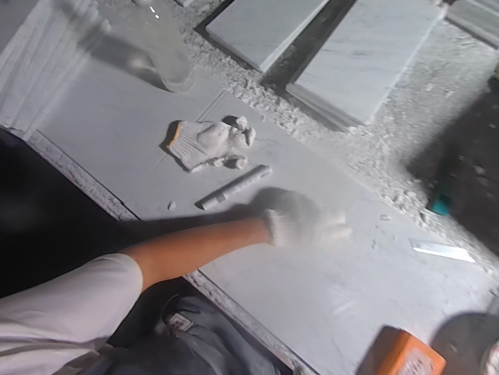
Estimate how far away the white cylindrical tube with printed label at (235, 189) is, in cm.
46.8
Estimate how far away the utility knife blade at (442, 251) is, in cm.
44.3
